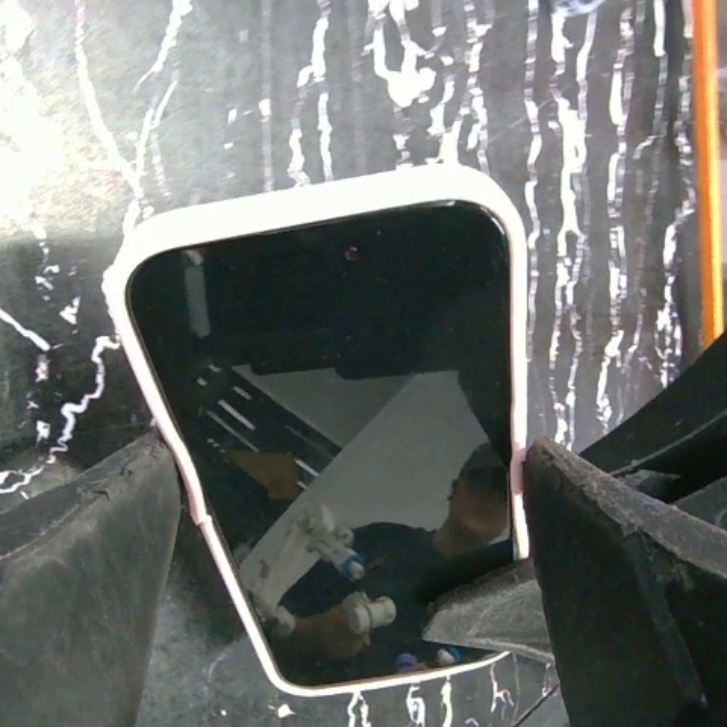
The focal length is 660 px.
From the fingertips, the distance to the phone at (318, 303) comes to 1.7 in.
